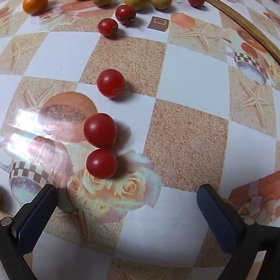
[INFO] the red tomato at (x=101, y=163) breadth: 2.0 cm
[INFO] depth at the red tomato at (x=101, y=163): 10.0 cm
